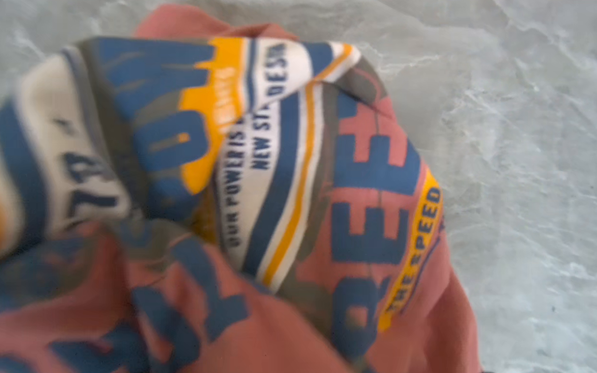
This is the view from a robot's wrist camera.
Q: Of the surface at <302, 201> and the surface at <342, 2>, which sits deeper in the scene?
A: the surface at <342, 2>
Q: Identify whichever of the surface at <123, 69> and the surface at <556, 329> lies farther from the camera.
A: the surface at <556, 329>
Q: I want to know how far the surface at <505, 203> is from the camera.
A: 150 millimetres
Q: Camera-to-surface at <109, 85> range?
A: 92 millimetres
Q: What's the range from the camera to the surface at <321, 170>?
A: 94 millimetres
